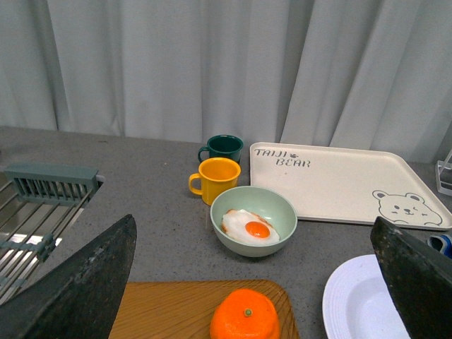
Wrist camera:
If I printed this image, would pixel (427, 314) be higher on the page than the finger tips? no
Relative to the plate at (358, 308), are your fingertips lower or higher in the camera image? higher
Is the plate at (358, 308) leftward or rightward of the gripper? right
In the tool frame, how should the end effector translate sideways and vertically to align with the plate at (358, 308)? right: 16.4 cm and down: 27.0 cm
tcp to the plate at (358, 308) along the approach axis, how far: 14.9 cm
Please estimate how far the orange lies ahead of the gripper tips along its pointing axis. 9.7 cm
